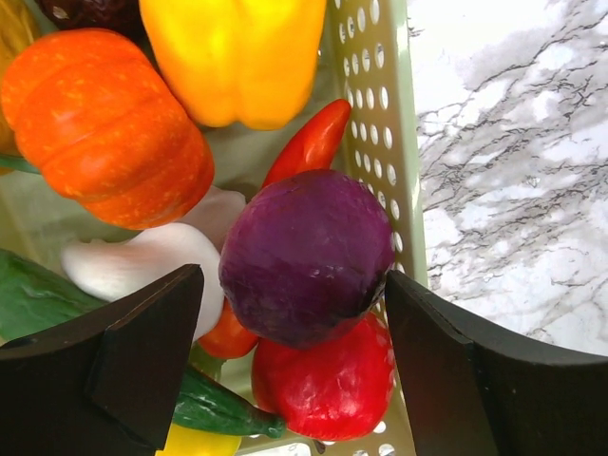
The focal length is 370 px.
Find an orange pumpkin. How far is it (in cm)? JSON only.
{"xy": [104, 138], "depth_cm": 12.3}
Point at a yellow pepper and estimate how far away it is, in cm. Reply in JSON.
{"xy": [237, 57], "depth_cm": 13.3}
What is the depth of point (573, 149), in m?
0.230
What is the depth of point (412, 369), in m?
0.110
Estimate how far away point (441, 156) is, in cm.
22.3
